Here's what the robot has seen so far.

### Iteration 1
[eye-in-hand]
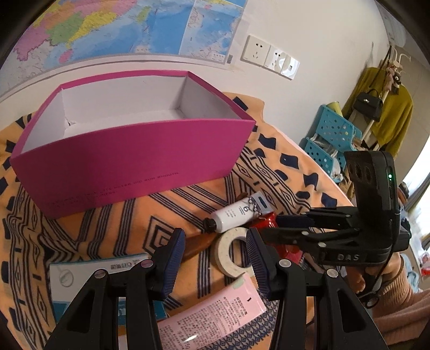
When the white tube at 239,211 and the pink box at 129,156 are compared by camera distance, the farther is the white tube.

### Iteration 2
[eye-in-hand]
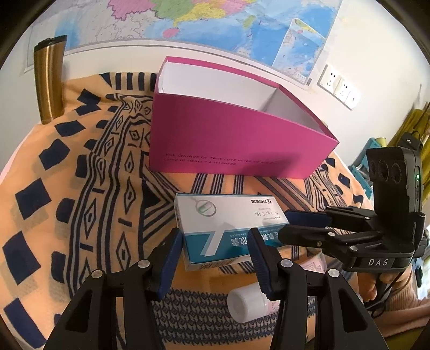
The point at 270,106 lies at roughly 39 centimeters from the camera.
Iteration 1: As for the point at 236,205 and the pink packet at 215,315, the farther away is the point at 236,205.

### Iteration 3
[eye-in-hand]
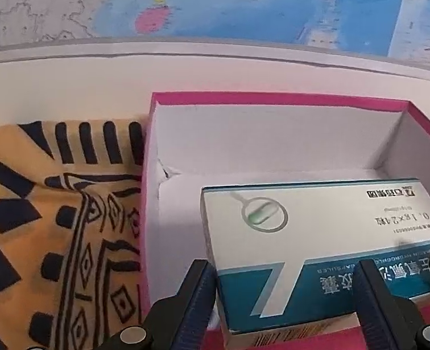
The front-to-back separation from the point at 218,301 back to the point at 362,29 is 23 centimeters.
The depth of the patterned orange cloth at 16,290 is 27 centimeters.
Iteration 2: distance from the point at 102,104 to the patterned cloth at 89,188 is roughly 25 centimeters
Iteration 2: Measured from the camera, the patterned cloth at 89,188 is 15 centimeters away.
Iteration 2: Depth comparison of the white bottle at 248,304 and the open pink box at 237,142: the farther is the open pink box.
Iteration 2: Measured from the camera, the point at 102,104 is 28 centimeters away.
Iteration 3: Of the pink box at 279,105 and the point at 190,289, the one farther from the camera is the pink box at 279,105.
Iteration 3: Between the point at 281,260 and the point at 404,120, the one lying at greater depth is the point at 404,120.
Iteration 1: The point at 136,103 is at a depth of 30 centimeters.
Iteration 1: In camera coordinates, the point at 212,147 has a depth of 20 centimeters.
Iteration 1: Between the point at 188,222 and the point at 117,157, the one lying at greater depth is the point at 188,222.
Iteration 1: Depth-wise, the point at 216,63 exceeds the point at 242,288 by 20 centimeters.
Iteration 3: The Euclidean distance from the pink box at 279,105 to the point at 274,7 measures 11 centimeters.
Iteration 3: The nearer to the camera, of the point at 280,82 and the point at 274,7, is the point at 274,7.
